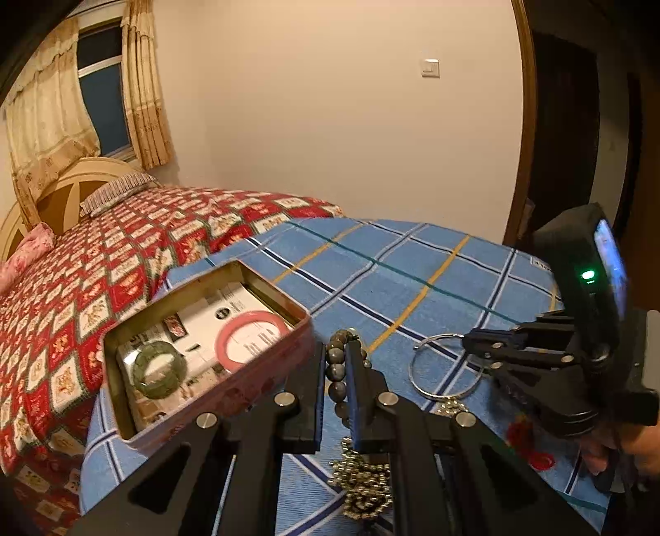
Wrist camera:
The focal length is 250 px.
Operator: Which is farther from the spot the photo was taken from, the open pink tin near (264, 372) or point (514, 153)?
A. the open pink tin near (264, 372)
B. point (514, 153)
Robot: B
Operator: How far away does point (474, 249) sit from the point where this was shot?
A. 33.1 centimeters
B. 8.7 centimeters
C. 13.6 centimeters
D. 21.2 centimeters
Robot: A
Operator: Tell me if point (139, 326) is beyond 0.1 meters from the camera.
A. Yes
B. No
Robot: A
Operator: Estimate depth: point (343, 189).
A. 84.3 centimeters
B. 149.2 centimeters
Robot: B
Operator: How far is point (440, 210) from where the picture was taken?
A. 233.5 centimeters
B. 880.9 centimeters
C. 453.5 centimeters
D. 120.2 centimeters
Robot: D
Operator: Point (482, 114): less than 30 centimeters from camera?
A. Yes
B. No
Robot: B
